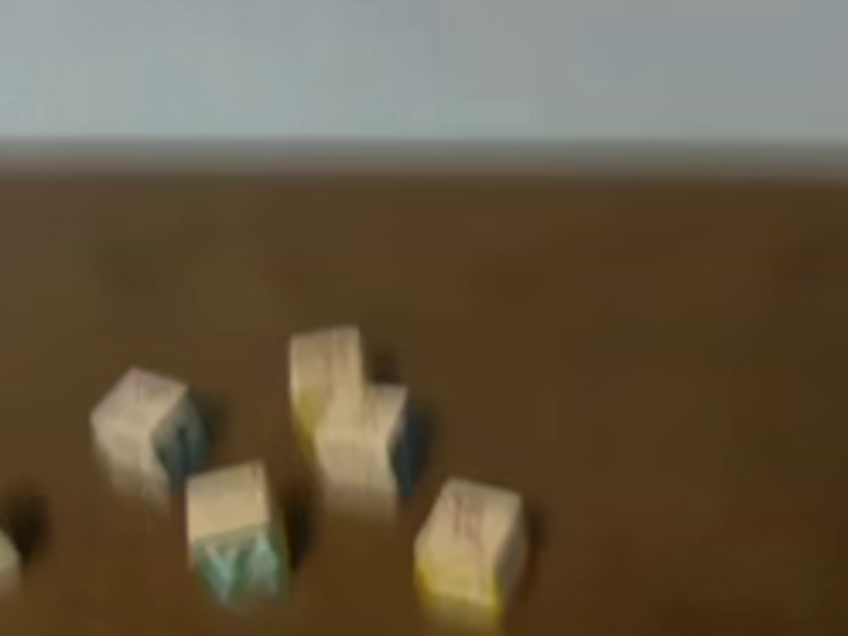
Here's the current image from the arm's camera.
is the block @ 241,552 thinner than 2.1in across
A) Yes
B) No
-> A
how long is the thing, the block @ 241,552
A) 4in
B) 2in
C) 3in
D) 1in
-> B
From this vantage point, how far off is the block @ 241,552?
A) 3in
B) 9in
C) 5in
D) 15in
-> D
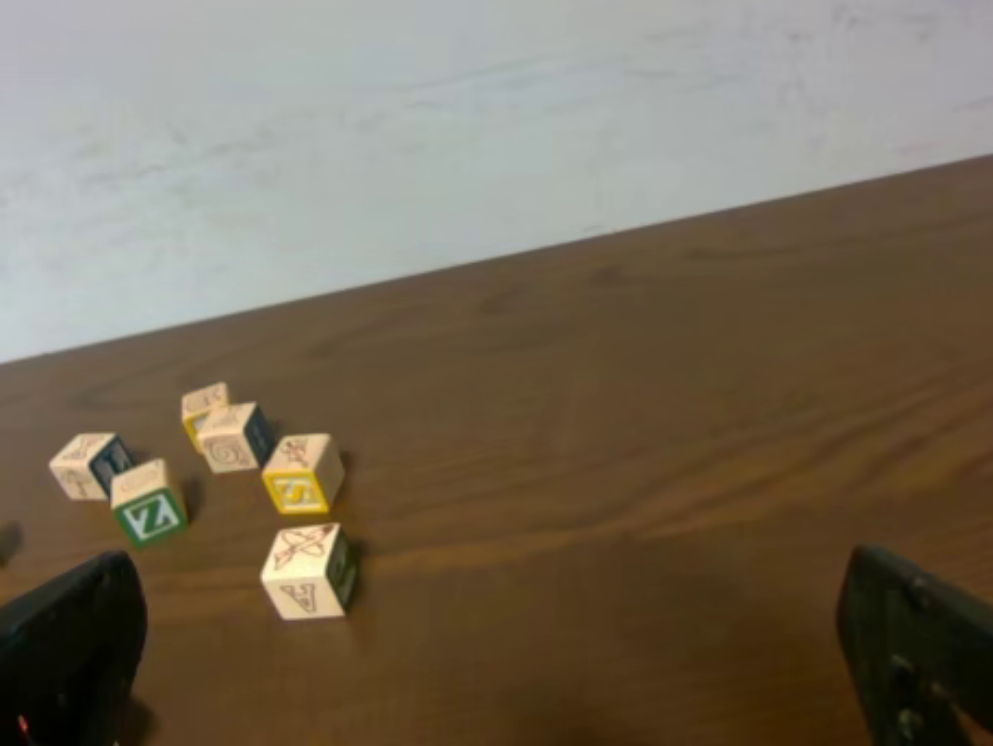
is the wooden block @ 302,473 thinner than 1in across
A) Yes
B) No
-> B
From this vantage point, how far off is the green-marked cube?
A) 15in
B) 22in
-> A
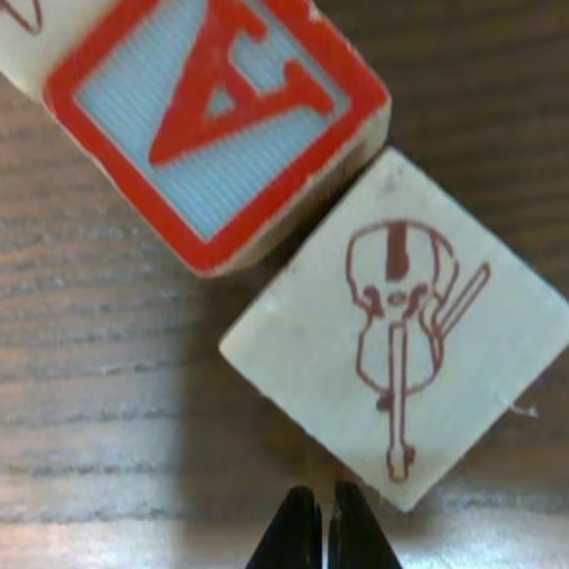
is the violin block @ 406,325 thinner than 0.6in across
A) Yes
B) No
-> B
From this vantage point, how far off is the violin block @ 406,325?
A) 3in
B) 2in
C) 1in
-> A
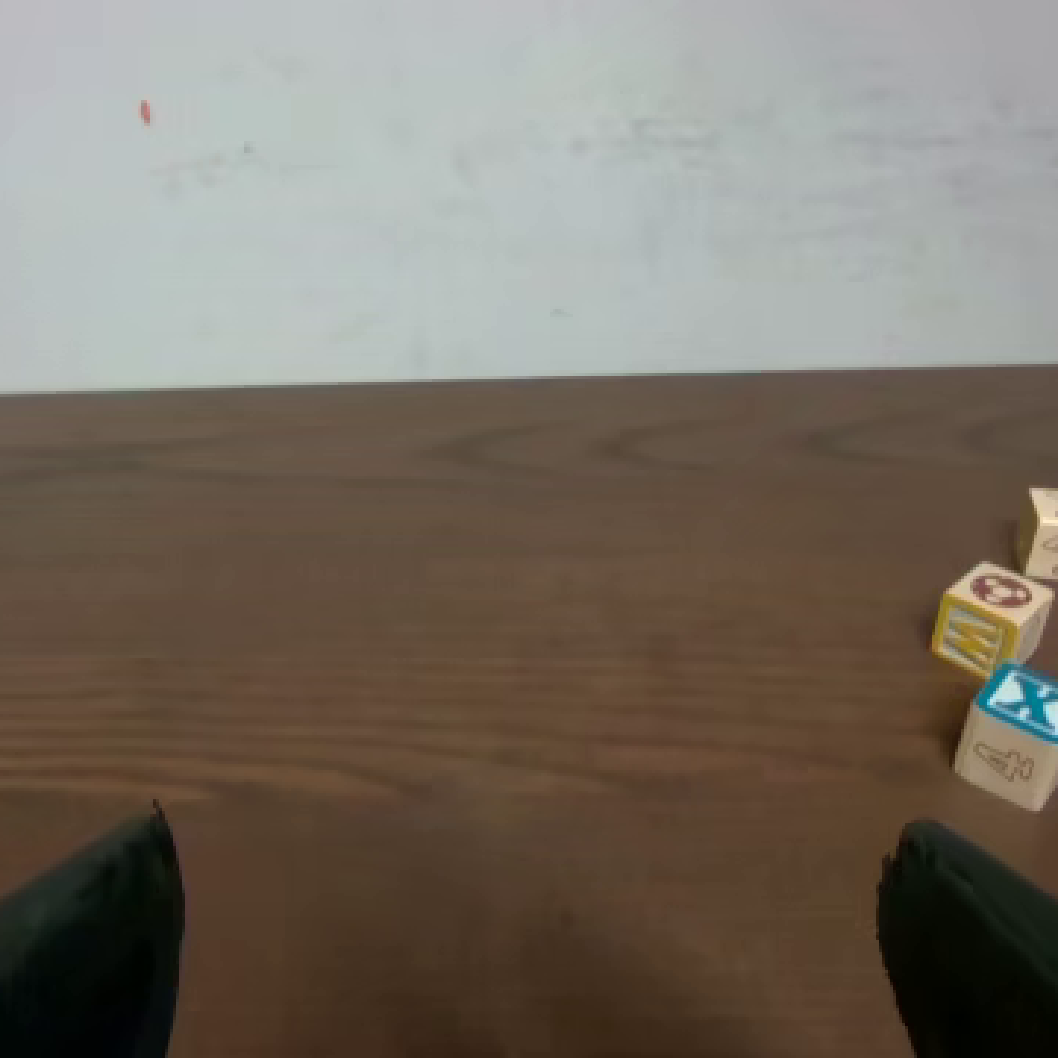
From this vantage point, how far off is the wooden block @ 991,612?
A) 23in
B) 40in
C) 14in
-> C
